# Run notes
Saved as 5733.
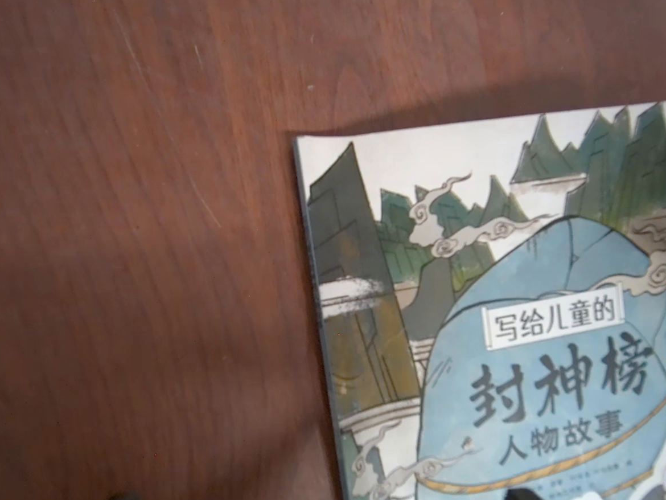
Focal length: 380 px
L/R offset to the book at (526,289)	Right 77 millimetres
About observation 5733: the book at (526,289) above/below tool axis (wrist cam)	Up 19 millimetres
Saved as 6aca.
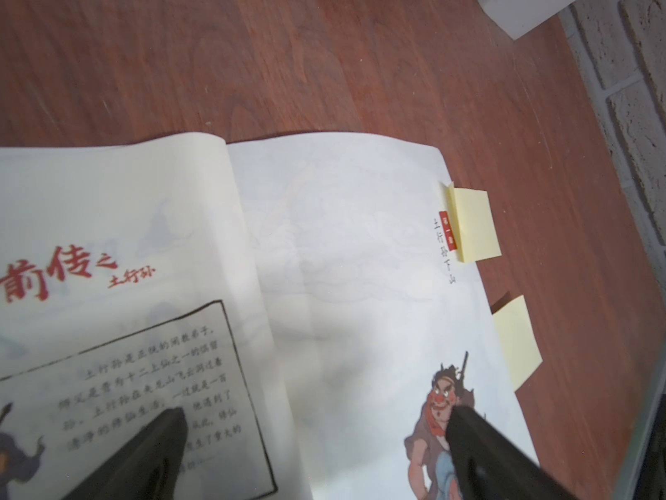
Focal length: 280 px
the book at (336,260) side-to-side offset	Right 8 millimetres
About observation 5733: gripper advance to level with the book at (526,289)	68 millimetres
